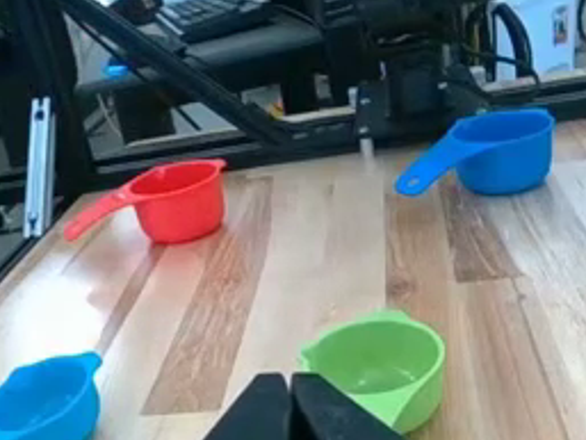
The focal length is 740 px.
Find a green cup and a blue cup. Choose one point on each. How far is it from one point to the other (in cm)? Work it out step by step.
Green cup: at (379, 356), depth ≈ 38.1 cm
Blue cup: at (495, 147), depth ≈ 54.7 cm
Gap across the image ≈ 18.5 cm
Depth gap = 54.7 - 38.1 = 16.6 cm
Total distance = sqrt(gap across the image^2 + depth gap^2) = sqrt(18.5^2 + 16.6^2) = 24.9 cm
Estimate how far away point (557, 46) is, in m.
3.252
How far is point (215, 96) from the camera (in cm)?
76.0
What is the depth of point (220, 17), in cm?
125.0
